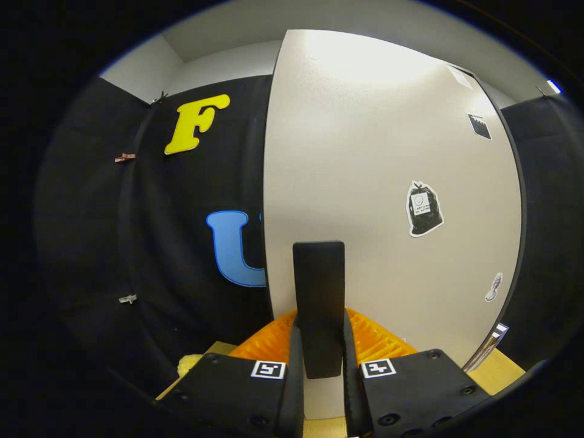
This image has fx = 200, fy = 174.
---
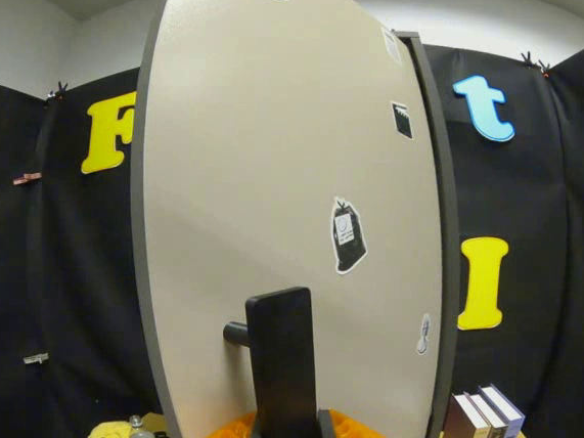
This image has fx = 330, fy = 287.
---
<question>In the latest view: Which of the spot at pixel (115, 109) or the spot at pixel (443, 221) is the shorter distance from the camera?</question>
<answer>The spot at pixel (443, 221) sits closer.</answer>
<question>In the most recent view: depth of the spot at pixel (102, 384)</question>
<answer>It's about 78.0 cm away.</answer>
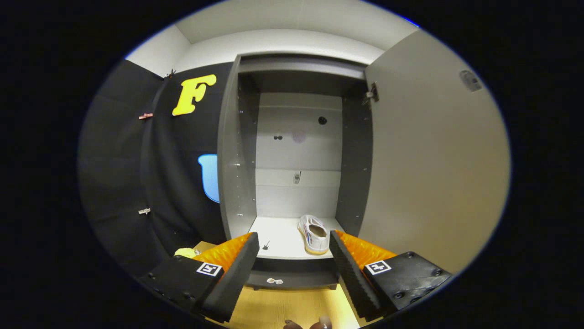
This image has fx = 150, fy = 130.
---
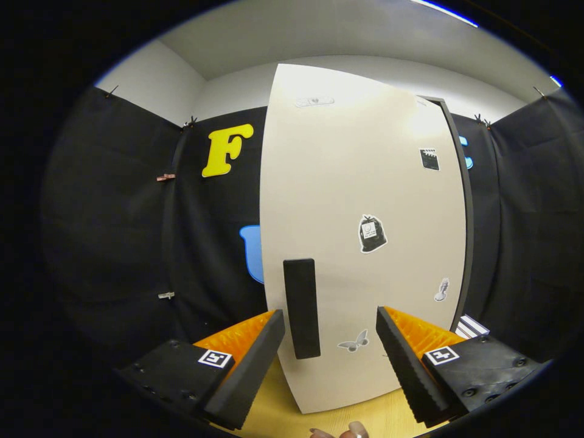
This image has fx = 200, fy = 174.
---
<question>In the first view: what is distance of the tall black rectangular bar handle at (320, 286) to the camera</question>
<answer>About 11.8 cm from the camera.</answer>
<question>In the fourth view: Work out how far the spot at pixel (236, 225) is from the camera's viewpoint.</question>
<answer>Roughly 80.2 cm.</answer>
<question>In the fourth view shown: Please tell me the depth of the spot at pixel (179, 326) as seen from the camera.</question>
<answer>Estimated at 71.9 cm.</answer>
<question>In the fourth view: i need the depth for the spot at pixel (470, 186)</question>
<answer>That's 64.1 cm.</answer>
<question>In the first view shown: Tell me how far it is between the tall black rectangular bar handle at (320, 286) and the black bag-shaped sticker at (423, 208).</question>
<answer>~12.2 cm</answer>
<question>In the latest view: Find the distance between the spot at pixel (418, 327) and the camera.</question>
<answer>Close to 8.8 cm.</answer>
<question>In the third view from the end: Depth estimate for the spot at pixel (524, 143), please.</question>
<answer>I'd say 81.5 cm.</answer>
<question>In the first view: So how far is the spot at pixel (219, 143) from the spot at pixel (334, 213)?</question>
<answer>roughly 62.1 cm</answer>
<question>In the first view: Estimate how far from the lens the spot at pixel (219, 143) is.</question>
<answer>Roughly 61.8 cm.</answer>
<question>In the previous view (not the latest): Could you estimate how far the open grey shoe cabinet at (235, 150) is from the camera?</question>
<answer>It's about 33.6 cm away.</answer>
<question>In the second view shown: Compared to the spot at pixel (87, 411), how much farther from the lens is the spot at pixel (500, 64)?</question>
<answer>11.1 cm, approximately.</answer>
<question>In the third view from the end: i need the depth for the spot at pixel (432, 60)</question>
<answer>Roughly 89.1 cm from the viewpoint.</answer>
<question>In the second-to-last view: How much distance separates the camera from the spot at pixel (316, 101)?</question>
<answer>I'd say 53.3 cm.</answer>
